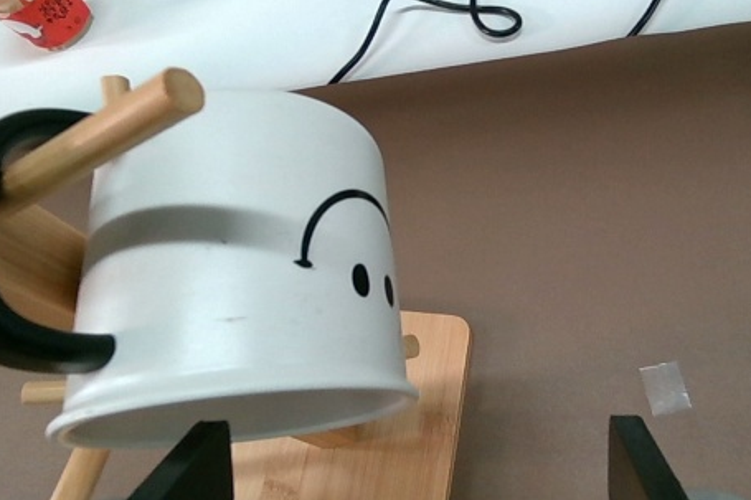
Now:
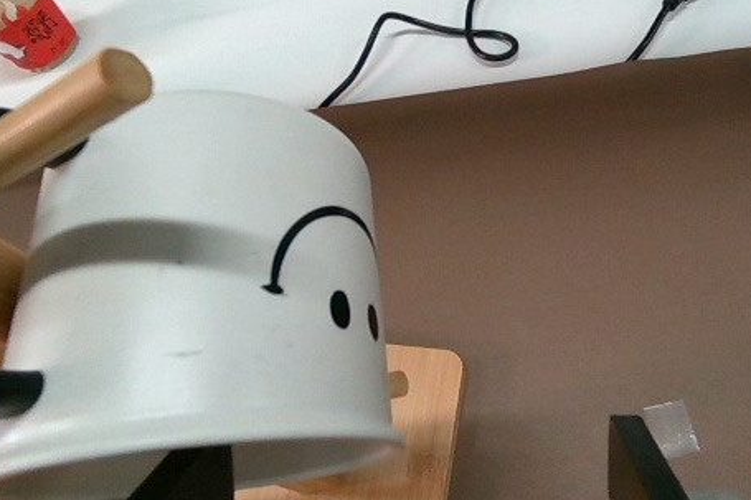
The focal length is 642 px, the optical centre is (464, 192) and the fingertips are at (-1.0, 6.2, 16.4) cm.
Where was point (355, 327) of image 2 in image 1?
[374, 295]
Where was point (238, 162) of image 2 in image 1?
[269, 153]
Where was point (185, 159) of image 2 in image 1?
[224, 151]
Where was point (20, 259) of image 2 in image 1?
[81, 240]
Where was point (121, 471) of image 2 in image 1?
[178, 418]
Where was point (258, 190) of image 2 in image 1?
[287, 177]
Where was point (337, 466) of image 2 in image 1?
[359, 416]
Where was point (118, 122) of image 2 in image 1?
[174, 127]
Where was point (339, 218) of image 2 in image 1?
[358, 200]
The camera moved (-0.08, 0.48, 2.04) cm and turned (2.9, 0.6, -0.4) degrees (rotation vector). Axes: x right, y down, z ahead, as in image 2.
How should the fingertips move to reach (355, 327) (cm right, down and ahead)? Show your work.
In image 1: (374, 295)
Lens distortion: small
With the camera's turn undone = (374, 295) rotated by (-2.9, -0.6, 0.4) degrees = (365, 328)
Parallax in x = 365 - 355 = 10 px
Pixels from centre = 365 - 464 = -99 px
Depth = (focal length · move right - pixels from centre · move ahead) / parallax = (642 · (-0.08) - (-99) · 2.04) / 10 = (-51.36 - (-201.96)) / 10 = 150.6 / 10 = 15.1 cm
Right of the camera = (x - centre x) · depth / focal length = (355 - 464) · 15.1 / 642 = -2.6 cm
Down from the camera = (y - centre y) · depth / focal length = (327 - 192) · 15.1 / 642 = 3.2 cm
From the fingertips = (right, down, depth) - fingertips = (-2.6, 3.2, 15.1) - (-1.0, 6.2, 16.4) = (-1.6, -3.0, -1.3) cm
If I closed now, would that point be between the fingertips? no
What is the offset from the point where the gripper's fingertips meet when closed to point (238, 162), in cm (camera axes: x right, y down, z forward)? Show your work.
In image 1: (269, 153)
Lens distortion: small
With the camera's turn undone = (269, 153) rotated by (-2.9, -0.6, 0.4) degrees = (262, 184)
Parallax in x = 262 - 238 = 24 px
Pixels from centre = 262 - 464 = -202 px
Depth = (focal length · move right - pixels from centre · move ahead) / parallax = (642 · (-0.08) - (-202) · 2.04) / 24 = (-51.36 - (-412.08)) / 24 = 360.72 / 24 = 15.0 cm
Right of the camera = (x - centre x) · depth / focal length = (238 - 464) · 15.0 / 642 = -5.3 cm
Down from the camera = (y - centre y) · depth / focal length = (162 - 192) · 15.0 / 642 = -0.7 cm
From the fingertips = (right, down, depth) - fingertips = (-5.3, -0.7, 15.0) - (-1.0, 6.2, 16.4) = (-4.3, -6.9, -1.4) cm
If I closed now, would that point be between the fingertips? no
